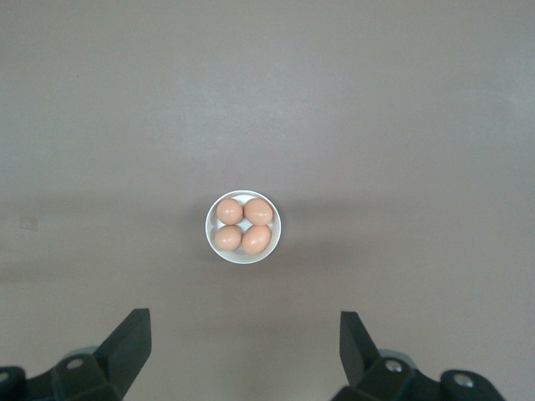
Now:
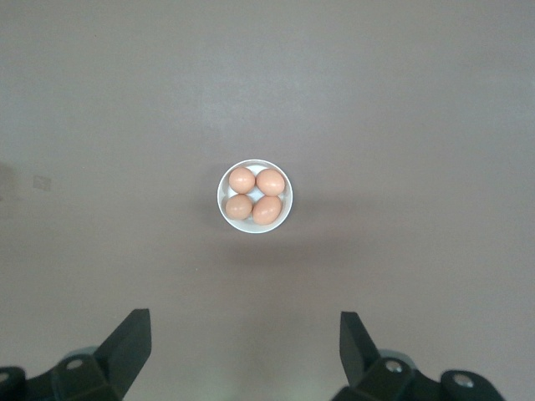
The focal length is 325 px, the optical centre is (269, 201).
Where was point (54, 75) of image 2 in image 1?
[38, 116]
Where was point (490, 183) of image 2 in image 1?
[478, 199]
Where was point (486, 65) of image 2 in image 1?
[464, 85]
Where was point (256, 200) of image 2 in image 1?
[245, 229]
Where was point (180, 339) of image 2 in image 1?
[175, 374]
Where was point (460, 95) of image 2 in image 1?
[441, 115]
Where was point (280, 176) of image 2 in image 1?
[267, 205]
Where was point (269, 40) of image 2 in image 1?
[250, 71]
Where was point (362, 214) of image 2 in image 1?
[352, 237]
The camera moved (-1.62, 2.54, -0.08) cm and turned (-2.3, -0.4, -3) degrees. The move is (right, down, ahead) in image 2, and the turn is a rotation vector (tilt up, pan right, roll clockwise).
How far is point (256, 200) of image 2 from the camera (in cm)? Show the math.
Match in image 1: (245, 229)
Lens distortion: small
With the camera's turn undone = (245, 229) rotated by (2.3, 0.4, 3) degrees = (246, 215)
Parallax in y = 215 - 200 = 15 px
Pixels from centre = 215 - 201 = 14 px
Depth = (focal length · move down - pixels from centre · move ahead) / parallax = (325 · 2.54 - 14 · (-0.08)) / 15 = (825.5 - (-1.12)) / 15 = 826.62 / 15 = 55.1 cm
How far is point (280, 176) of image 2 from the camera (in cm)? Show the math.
Match in image 1: (267, 205)
Lens distortion: small
With the camera's turn undone = (267, 205) rotated by (2.3, 0.4, 3) degrees = (269, 192)
Parallax in y = 192 - 176 = 16 px
Pixels from centre = 192 - 201 = -9 px
Depth = (focal length · move down - pixels from centre · move ahead) / parallax = (325 · 2.54 - (-9) · (-0.08)) / 16 = (825.5 - 0.72) / 16 = 824.78 / 16 = 51.5 cm
